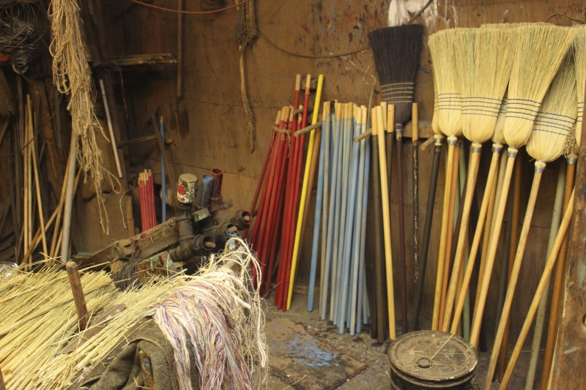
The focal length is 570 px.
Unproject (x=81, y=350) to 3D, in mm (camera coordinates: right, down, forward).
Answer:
(-722, 533, 1954)

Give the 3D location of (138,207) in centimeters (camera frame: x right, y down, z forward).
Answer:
(-153, 12, 567)

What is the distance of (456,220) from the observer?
3.49 meters

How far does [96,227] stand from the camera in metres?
5.70

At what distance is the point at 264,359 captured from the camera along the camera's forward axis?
2.14 m

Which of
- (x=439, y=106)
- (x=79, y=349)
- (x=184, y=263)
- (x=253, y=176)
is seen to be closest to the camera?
(x=79, y=349)

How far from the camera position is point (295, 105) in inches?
170

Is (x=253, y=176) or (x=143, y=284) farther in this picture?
(x=253, y=176)

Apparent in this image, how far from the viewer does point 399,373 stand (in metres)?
2.83

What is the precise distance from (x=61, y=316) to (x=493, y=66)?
8.04ft

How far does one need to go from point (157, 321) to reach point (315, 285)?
2.93m

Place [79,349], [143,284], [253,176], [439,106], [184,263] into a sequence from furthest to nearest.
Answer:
1. [253,176]
2. [184,263]
3. [439,106]
4. [143,284]
5. [79,349]

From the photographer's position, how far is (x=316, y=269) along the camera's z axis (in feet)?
15.3

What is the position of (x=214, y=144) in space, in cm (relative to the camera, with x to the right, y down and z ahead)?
(-73, -47, 530)

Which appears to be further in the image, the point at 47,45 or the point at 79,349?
the point at 47,45

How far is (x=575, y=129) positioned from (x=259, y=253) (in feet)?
8.52

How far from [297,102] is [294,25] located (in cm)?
57

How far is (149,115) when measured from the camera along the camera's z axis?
589cm

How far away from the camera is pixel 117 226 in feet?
18.2

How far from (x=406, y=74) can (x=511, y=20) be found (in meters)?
0.69

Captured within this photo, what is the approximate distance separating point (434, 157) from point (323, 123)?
921mm

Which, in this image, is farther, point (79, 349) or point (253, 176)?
point (253, 176)

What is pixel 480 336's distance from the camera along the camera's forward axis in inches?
144
